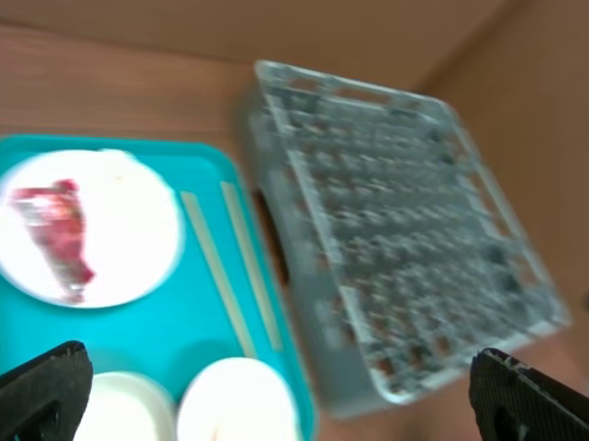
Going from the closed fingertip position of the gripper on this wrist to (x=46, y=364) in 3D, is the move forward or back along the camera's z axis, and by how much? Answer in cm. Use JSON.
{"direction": "back", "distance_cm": 1.8}

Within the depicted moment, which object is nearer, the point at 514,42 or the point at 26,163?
the point at 26,163

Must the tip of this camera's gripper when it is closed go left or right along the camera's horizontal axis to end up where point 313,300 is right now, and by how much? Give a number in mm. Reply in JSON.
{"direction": "right", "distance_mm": 27}

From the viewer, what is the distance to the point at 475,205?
0.809 metres

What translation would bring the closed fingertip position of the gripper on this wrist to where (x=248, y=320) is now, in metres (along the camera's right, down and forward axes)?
(-0.053, 0.088, 0.392)

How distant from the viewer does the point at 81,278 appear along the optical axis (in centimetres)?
39.5

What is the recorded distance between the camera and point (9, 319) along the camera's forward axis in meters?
0.353

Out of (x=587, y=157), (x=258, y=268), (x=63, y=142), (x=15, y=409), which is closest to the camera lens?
(x=15, y=409)

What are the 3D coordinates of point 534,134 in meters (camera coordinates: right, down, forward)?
(0.521, -0.188, 0.876)

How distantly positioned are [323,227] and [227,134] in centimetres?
23.9

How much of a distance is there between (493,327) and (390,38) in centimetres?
58.3

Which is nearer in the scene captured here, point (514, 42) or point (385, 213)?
point (385, 213)

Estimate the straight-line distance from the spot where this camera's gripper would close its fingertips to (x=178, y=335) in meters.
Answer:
0.371

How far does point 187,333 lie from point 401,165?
1.681 feet

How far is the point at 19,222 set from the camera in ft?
1.254

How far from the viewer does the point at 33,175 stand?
1.324 ft

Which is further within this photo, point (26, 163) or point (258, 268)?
point (258, 268)

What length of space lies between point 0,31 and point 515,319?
3.029 ft

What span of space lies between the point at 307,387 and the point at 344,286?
130mm

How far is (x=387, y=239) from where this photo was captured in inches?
26.00

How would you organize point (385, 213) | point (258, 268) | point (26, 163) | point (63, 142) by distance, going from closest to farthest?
point (26, 163)
point (63, 142)
point (258, 268)
point (385, 213)

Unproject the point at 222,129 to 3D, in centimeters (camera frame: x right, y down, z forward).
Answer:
(-11.2, -14.3, 61.9)

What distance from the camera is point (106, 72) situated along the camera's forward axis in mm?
546

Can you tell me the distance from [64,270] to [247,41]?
0.471m

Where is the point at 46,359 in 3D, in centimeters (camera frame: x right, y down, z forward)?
(-5.0, 2.8, 7.8)

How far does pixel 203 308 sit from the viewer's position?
0.463m

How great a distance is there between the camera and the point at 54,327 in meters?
0.371
